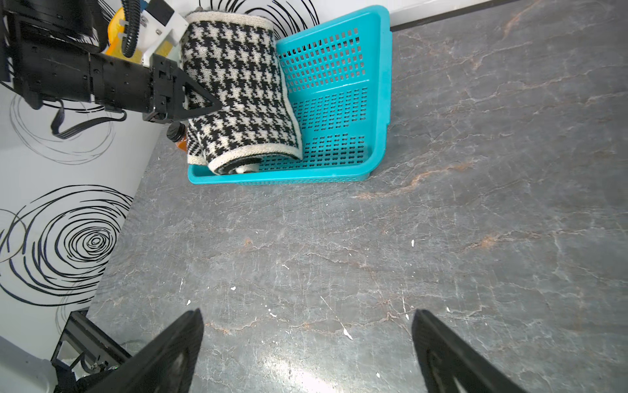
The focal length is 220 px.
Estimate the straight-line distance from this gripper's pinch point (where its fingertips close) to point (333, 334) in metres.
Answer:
0.265

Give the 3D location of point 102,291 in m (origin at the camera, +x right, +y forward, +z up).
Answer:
(-0.559, 0.596, -0.241)

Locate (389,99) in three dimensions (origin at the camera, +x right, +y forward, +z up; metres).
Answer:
(0.111, 0.300, 0.123)

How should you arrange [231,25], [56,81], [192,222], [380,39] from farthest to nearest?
[192,222] → [231,25] → [380,39] → [56,81]

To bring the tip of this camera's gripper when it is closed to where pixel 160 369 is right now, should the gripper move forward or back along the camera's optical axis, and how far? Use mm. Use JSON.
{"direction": "back", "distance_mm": 24}

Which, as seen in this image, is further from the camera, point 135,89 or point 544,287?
point 135,89

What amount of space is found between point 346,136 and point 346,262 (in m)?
0.207

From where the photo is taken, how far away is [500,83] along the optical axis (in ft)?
1.066

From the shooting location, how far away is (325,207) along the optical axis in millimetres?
386

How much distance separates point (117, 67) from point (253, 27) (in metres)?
0.227

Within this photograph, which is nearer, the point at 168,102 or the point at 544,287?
the point at 544,287

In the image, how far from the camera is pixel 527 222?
265 millimetres

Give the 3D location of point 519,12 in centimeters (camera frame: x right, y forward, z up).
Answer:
(33.3, 34.5, 26.8)

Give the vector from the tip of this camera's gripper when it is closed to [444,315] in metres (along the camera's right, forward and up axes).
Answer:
(0.168, 0.177, -0.087)

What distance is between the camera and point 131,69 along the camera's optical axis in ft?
0.893

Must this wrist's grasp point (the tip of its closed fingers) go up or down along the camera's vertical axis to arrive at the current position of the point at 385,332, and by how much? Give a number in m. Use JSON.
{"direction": "down", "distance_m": 0.119}

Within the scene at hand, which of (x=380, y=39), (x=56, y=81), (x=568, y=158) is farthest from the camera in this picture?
(x=380, y=39)

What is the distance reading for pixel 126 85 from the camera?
10.75 inches

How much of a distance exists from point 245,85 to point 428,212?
1.135 feet

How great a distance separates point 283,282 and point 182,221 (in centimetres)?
32.3

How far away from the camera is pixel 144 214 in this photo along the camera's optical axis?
0.621m

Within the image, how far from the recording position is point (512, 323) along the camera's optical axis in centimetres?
24.4

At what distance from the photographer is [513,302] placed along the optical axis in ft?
0.817

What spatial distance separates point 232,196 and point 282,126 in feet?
0.648

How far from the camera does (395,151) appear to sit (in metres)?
0.362

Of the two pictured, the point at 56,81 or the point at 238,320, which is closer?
the point at 56,81

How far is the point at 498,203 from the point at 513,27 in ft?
0.888
